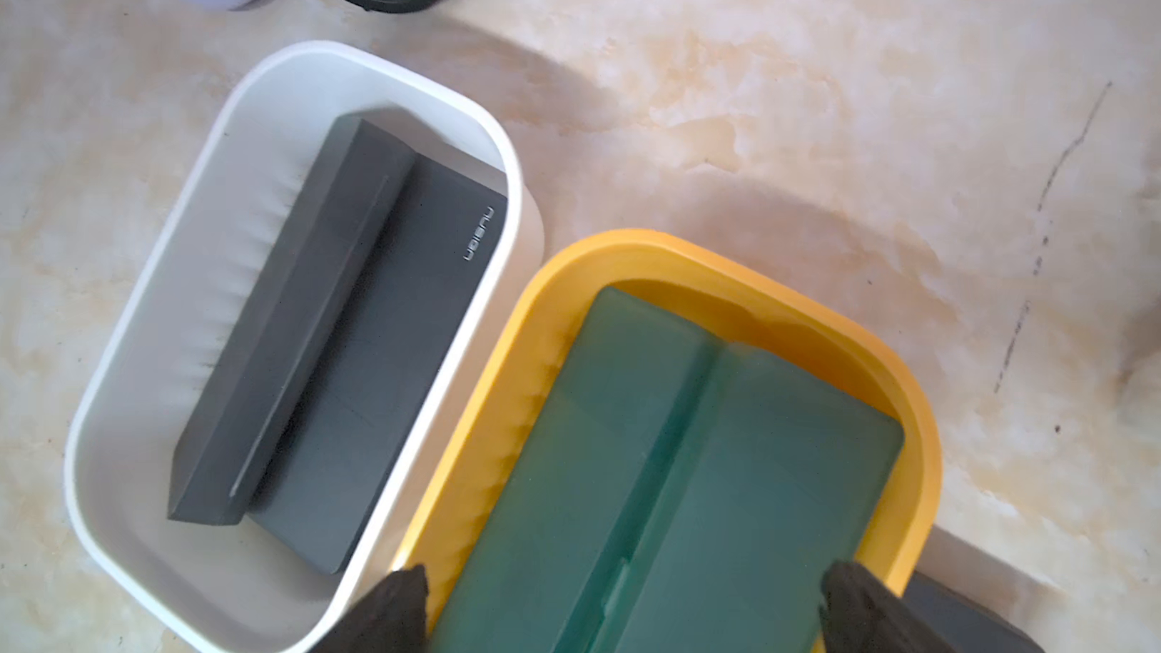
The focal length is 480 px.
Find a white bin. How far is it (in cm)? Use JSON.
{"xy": [222, 582], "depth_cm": 23.4}
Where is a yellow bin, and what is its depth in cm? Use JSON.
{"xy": [678, 276], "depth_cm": 20.0}
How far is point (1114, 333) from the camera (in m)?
0.21
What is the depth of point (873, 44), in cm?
24.6
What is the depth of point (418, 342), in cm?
23.9
